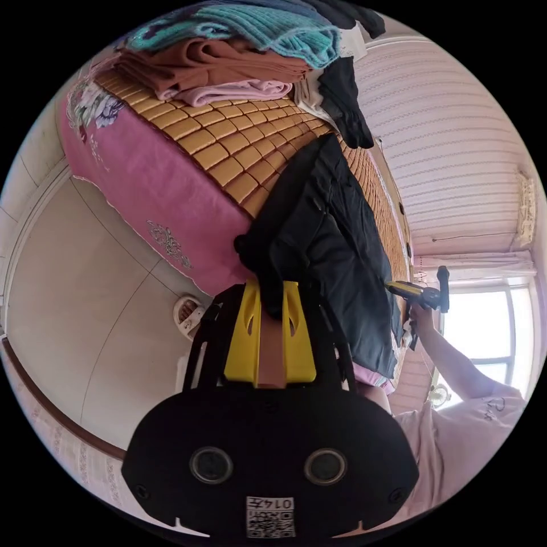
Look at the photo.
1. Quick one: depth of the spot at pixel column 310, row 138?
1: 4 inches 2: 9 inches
2: 9 inches
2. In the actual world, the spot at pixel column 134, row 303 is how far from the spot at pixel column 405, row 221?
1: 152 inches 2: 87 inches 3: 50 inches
2: 87 inches
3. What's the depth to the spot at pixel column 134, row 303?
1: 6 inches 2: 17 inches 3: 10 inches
2: 17 inches
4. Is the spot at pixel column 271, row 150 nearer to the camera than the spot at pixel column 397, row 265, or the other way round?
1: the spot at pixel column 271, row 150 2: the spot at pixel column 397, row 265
1: the spot at pixel column 271, row 150
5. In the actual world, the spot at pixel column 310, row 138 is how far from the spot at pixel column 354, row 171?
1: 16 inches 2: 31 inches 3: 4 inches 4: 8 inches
4: 8 inches
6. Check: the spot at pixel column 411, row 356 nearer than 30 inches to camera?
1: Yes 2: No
2: No
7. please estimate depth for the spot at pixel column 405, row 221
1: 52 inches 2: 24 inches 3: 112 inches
1: 52 inches
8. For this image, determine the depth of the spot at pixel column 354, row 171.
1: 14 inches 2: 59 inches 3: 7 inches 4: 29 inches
1: 14 inches
